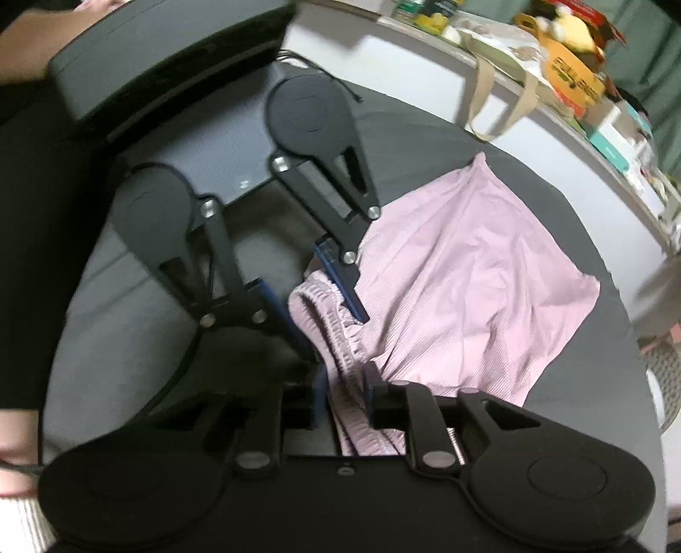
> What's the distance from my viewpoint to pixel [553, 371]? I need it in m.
~0.268 meters
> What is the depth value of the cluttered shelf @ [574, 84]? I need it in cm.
~64.6 centimeters
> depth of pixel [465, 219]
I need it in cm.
~34.6 centimeters
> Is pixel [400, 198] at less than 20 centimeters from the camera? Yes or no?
No
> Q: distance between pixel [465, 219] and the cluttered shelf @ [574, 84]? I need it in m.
~0.884 meters
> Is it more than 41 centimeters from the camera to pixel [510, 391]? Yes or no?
No
